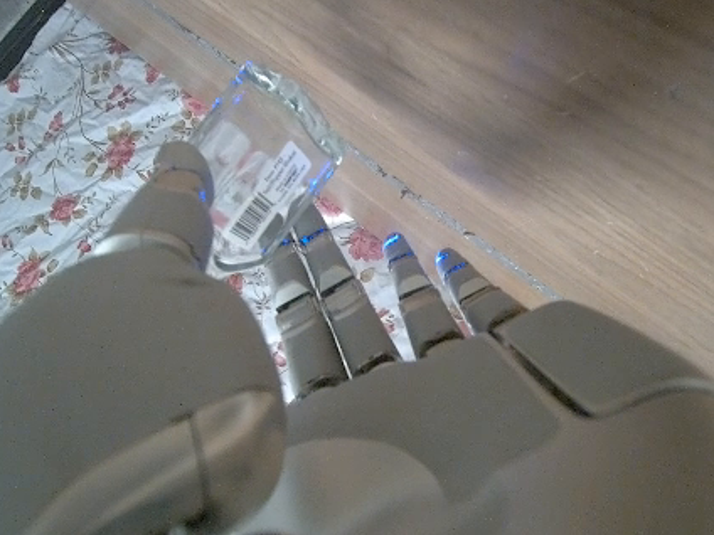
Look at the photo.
**Given 0.2 m, is the point at (546, 37) nearer the camera than that? True or false?**
true

**Given 0.4 m, is the point at (256, 17) nearer the camera than that? True or false?**
true

**Given 0.3 m, is the point at (671, 204) nearer the camera than that? True or false?**
true

**Given 0.13 m, is the point at (263, 54) nearer the camera than that? True or false?**
false

